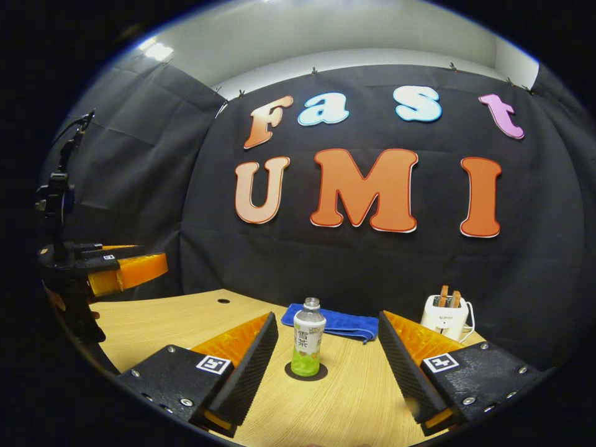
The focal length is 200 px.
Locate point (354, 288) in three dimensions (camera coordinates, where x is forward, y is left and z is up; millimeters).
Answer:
(591, -176, -239)

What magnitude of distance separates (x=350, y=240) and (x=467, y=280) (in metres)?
0.405

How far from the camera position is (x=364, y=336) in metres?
0.441

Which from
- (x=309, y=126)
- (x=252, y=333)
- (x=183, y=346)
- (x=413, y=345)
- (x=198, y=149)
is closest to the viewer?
(x=413, y=345)

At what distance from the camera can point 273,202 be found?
762 mm

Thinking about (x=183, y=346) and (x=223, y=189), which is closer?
(x=183, y=346)

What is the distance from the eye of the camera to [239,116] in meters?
0.965

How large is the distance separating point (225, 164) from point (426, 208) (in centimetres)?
91.9

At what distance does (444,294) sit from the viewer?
1.181ft

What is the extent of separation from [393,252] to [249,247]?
0.552 meters

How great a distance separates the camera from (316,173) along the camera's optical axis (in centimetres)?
68.3

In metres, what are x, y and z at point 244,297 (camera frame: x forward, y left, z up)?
(0.791, 0.238, -0.354)

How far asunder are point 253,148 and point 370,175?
564mm

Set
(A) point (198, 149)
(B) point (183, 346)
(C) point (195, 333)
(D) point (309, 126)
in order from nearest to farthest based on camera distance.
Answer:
(B) point (183, 346) → (C) point (195, 333) → (D) point (309, 126) → (A) point (198, 149)

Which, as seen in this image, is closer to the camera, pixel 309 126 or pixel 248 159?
pixel 309 126

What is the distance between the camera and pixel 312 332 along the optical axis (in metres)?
0.279

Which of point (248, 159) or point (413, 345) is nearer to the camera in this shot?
point (413, 345)

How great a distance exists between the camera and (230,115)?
1.019m

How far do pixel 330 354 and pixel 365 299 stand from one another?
0.248 m

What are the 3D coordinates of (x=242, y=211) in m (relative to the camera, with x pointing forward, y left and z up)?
(0.840, 0.241, 0.059)

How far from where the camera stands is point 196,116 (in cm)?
102.8

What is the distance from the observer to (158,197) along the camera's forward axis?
2.892ft

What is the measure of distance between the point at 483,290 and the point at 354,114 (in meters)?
0.823
